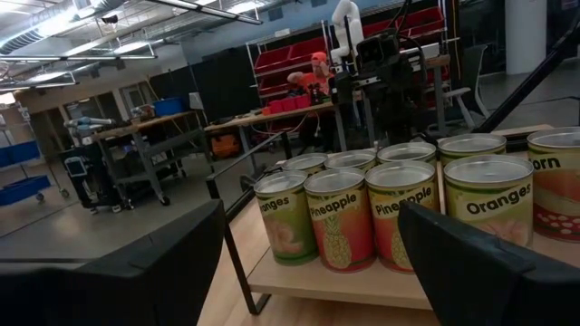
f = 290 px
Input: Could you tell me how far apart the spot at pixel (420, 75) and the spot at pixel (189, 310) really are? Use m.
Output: roughly 0.554 m
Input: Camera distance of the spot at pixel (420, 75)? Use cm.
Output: roughly 52.5 cm
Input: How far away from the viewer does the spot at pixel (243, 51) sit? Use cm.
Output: roughly 400.5 cm
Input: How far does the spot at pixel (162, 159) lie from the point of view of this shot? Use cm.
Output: roughly 404.3 cm
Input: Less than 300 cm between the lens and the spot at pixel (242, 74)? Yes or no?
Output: no
